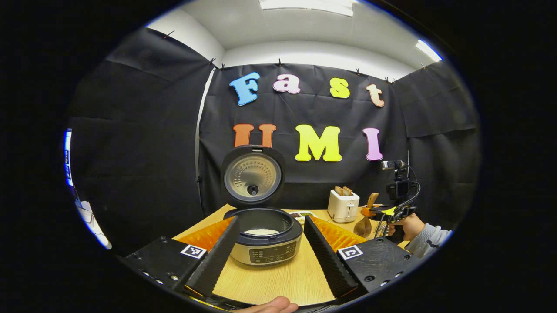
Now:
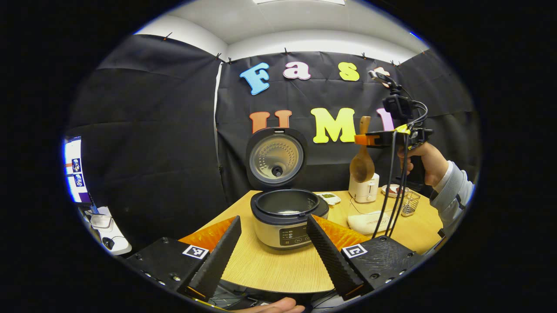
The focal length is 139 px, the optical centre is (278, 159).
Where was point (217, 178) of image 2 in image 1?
[195, 187]
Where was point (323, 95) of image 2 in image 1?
[310, 111]
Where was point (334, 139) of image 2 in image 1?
[317, 157]
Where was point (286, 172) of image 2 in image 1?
[262, 191]
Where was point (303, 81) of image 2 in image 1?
[292, 95]
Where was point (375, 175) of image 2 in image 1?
[355, 196]
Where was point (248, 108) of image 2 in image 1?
[233, 118]
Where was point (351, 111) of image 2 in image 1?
[337, 130]
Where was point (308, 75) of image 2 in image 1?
[297, 89]
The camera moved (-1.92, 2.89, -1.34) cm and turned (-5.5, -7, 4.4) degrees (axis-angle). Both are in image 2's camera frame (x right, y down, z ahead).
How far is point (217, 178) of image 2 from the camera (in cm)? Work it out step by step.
In image 1: (195, 187)
Lens distortion: too large to triangulate
Depth by eye ≈ 99.2 cm
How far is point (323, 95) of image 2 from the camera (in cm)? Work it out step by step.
In image 1: (310, 111)
Lens distortion: too large to triangulate
Depth by eye ≈ 88.3 cm
